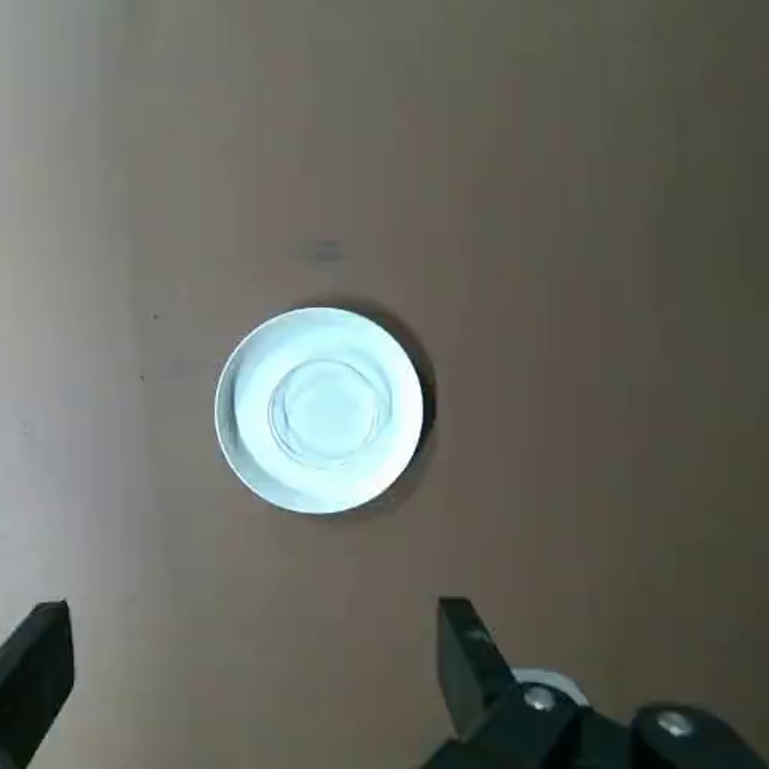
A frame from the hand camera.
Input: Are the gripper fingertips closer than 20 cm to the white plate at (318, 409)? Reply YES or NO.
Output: NO.
